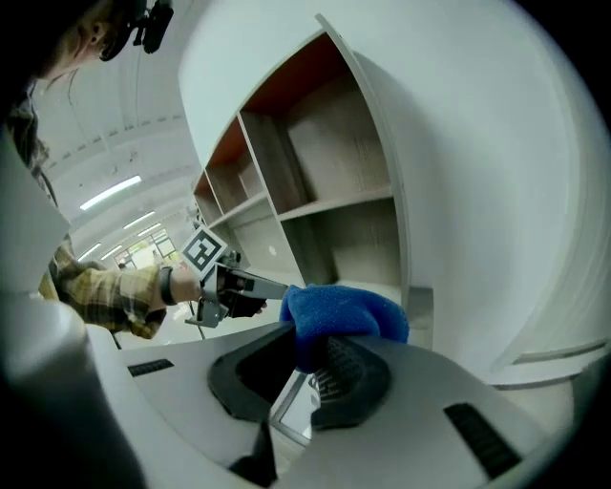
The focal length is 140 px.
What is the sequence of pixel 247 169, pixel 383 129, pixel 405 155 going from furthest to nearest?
pixel 247 169 → pixel 405 155 → pixel 383 129

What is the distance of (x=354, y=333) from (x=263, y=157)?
0.36 meters

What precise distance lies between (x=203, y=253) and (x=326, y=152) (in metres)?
0.34

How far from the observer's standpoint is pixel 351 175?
31.6 centimetres

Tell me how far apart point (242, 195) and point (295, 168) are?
0.31m

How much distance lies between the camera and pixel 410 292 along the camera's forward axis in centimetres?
32.2

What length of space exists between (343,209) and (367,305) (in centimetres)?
32.2

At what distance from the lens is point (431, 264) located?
0.951ft

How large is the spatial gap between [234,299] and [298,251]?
0.20 metres

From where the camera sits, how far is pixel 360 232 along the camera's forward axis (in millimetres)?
373

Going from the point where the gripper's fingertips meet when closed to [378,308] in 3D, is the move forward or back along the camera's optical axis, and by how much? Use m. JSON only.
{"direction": "back", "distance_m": 0.021}

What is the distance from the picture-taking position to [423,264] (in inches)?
11.94

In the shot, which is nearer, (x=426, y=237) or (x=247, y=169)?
(x=426, y=237)

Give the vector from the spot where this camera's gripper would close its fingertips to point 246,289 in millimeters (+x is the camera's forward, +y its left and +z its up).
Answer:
(106, 87, -16)

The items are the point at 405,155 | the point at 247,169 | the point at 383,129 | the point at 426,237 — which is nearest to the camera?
the point at 383,129

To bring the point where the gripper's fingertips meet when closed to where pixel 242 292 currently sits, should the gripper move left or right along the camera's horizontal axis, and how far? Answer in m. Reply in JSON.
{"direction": "left", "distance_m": 0.093}

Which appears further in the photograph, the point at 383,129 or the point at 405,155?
the point at 405,155

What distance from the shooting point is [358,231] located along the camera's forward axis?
0.38 metres

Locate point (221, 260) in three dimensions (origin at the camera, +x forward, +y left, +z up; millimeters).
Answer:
(214, 139, -23)

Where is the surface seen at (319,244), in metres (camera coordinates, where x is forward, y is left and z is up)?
(0.445, -0.040, 0.007)

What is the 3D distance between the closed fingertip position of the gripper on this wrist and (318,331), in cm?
3.3

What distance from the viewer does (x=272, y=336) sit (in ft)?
0.25

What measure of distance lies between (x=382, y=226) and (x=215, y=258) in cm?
35.8

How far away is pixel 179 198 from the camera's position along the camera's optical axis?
10.932 ft

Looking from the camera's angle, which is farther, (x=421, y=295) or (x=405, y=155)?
(x=421, y=295)

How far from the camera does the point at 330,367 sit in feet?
0.25

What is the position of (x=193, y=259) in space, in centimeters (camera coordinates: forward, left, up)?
(19.0, 17.5, -2.0)
